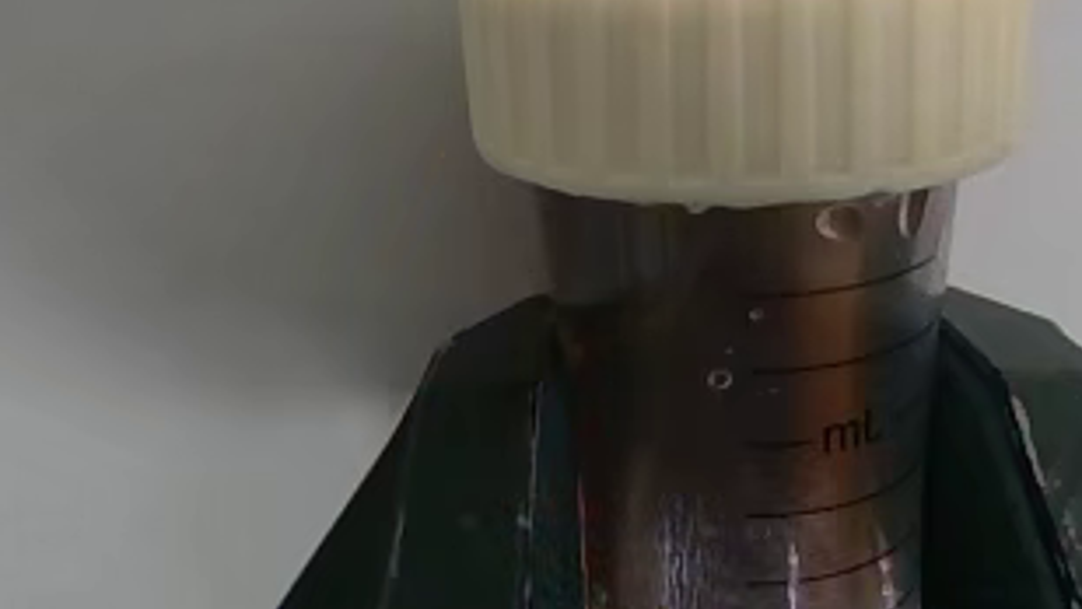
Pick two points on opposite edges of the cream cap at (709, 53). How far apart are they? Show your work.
Real size ≈ 3.1 cm
Opposite edges: (465, 64), (1028, 39)
Size in the image = √((1028 − 465)² + (64 − 39)²) = 564 px
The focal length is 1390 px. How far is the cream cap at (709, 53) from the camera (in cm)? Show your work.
Distance = focal length × real size / size in the image = 1390 × 3.1 / 564 = 7.6 cm
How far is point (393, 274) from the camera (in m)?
0.10
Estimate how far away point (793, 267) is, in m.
0.08
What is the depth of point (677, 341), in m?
0.08
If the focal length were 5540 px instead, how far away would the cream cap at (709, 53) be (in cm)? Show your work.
Distance = focal length × real size / size in the image = 5540 × 3.1 / 564 = 30.5 cm
